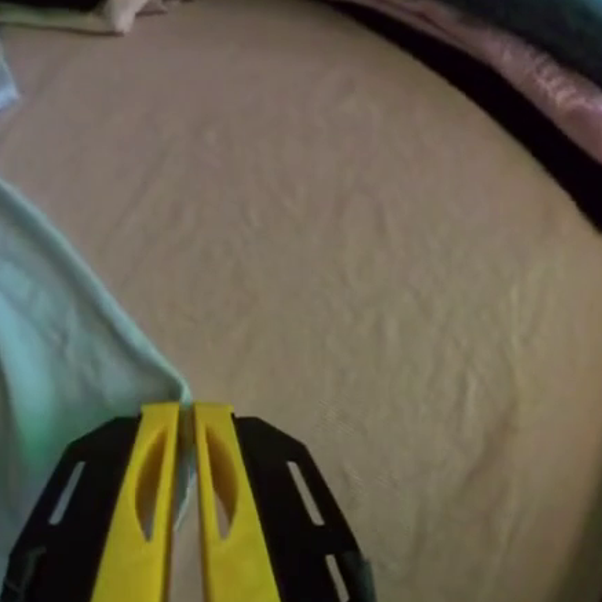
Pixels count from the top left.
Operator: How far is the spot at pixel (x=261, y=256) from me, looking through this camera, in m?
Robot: 0.19
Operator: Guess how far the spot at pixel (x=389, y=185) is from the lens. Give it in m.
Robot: 0.21
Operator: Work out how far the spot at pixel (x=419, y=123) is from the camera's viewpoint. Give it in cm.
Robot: 23
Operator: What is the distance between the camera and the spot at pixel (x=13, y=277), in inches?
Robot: 7
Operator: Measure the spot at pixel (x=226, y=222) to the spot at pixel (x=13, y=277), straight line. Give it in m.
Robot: 0.12
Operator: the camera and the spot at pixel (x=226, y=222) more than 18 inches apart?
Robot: No
